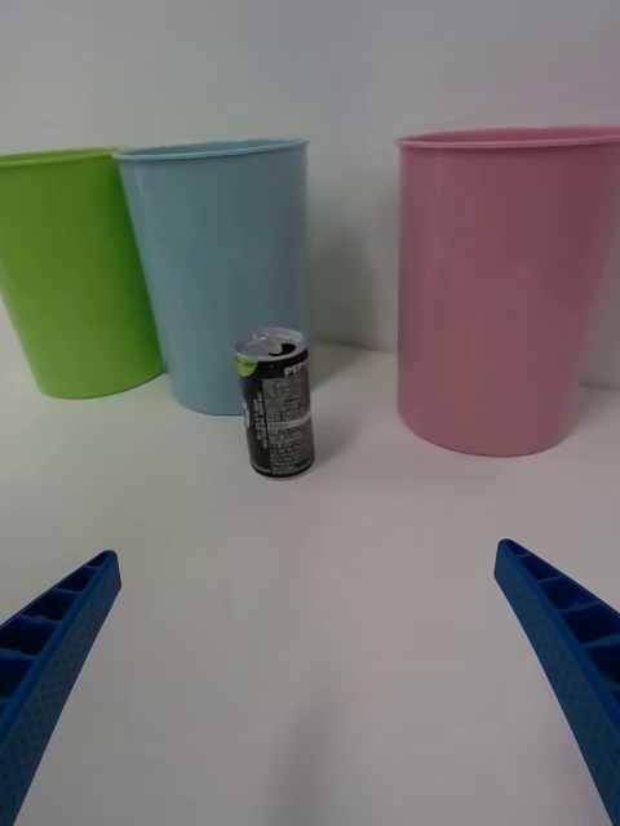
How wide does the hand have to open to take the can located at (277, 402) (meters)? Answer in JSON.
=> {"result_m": 0.048}
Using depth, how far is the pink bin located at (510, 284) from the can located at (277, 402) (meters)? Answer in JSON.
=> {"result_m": 0.171}
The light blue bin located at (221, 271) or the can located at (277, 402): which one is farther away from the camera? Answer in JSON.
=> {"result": "light blue bin"}
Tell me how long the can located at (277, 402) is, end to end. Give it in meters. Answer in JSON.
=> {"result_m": 0.112}
